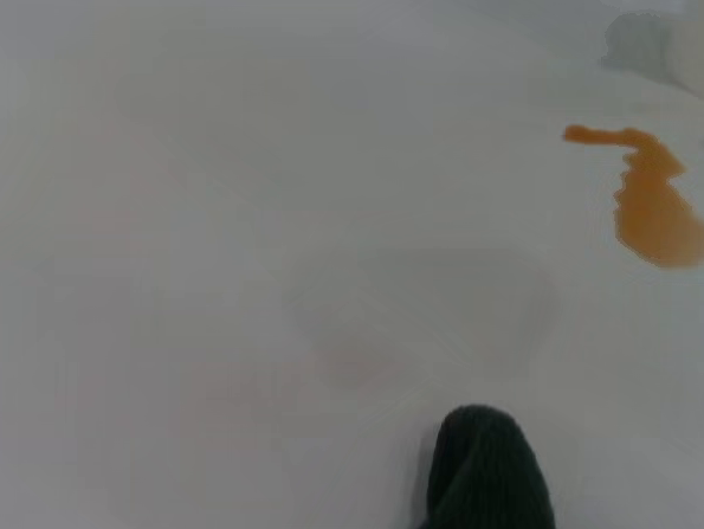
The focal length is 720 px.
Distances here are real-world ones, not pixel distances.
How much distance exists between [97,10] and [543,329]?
0.880 feet

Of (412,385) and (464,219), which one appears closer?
(412,385)

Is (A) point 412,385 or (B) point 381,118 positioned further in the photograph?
(B) point 381,118

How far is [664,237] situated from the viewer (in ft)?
1.016

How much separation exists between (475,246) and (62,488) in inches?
6.83

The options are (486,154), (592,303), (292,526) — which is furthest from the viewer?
(486,154)

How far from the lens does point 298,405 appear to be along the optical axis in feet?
0.778

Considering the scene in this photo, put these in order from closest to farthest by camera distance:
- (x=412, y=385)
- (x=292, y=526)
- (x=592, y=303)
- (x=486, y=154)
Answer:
(x=292, y=526) < (x=412, y=385) < (x=592, y=303) < (x=486, y=154)

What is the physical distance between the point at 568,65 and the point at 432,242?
6.16 inches

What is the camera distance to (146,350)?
0.244m

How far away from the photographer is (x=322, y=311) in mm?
263

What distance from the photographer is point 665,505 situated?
0.230 m

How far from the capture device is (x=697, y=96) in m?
0.379

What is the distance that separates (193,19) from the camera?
0.371 m

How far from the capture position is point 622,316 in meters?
0.278

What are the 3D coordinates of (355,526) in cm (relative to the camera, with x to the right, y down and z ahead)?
(0.1, 7.8, 21.4)

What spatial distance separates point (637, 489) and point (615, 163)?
0.161 m

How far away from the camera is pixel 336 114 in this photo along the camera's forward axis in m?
0.337

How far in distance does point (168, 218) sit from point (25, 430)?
3.81 inches

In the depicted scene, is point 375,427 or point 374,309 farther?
point 374,309

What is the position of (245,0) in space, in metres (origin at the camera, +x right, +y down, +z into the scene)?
(-0.057, -0.141, 0.388)

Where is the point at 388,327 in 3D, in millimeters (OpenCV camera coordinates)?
(13, 23, 262)

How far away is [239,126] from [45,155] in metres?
0.081
